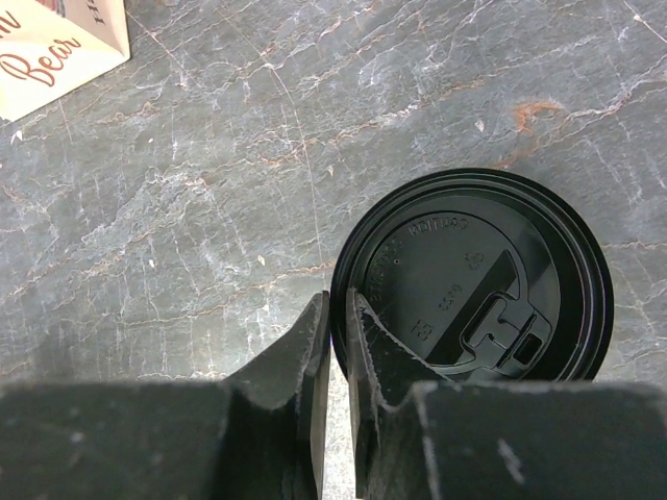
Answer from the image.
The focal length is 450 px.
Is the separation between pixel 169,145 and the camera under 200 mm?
nope
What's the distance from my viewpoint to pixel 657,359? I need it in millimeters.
164
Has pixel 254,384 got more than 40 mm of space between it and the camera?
yep
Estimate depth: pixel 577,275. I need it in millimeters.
135
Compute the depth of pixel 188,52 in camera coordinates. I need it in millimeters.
269
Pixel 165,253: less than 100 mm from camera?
nope
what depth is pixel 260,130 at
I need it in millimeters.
243
